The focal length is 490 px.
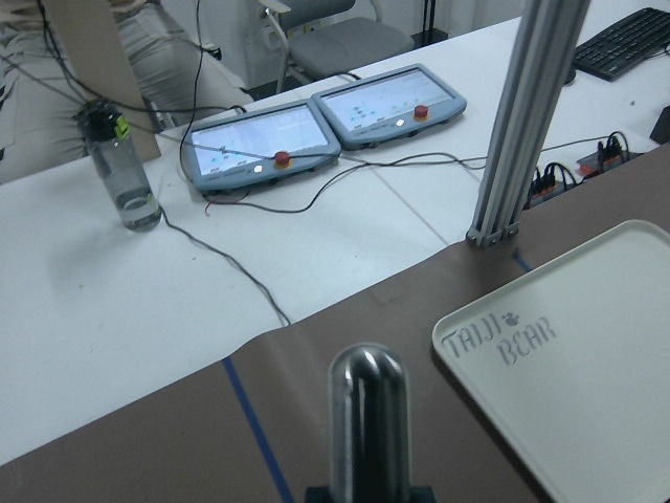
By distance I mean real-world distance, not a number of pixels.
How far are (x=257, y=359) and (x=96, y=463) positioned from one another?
0.188 m

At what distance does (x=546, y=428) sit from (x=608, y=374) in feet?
0.328

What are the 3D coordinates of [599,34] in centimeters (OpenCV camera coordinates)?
(62.0, -51.8, 114.0)

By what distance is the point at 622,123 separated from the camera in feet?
3.029

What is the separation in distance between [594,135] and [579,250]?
387mm

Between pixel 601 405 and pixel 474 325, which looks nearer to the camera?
pixel 601 405

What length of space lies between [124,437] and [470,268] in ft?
1.459

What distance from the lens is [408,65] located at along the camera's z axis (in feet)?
3.436

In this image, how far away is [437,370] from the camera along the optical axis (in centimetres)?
53.4

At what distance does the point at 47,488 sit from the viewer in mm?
471

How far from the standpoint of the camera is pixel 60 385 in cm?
58.1

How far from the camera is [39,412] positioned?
554 mm

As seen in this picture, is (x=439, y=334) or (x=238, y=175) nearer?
(x=439, y=334)

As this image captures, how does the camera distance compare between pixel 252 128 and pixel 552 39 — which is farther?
pixel 252 128

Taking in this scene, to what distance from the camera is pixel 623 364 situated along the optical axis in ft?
1.737

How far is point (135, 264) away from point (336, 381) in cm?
67.1

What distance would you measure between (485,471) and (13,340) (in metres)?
0.599

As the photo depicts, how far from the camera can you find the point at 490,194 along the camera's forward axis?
599mm

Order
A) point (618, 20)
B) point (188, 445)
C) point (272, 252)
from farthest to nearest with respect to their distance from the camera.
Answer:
point (618, 20), point (272, 252), point (188, 445)

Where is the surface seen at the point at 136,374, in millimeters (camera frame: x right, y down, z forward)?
(-238, 144, 583)

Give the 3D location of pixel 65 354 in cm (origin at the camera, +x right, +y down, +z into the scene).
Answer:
(-34.2, 12.7, 61.6)

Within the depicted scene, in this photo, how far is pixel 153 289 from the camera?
69.0 centimetres

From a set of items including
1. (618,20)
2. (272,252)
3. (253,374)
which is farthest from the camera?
(618,20)
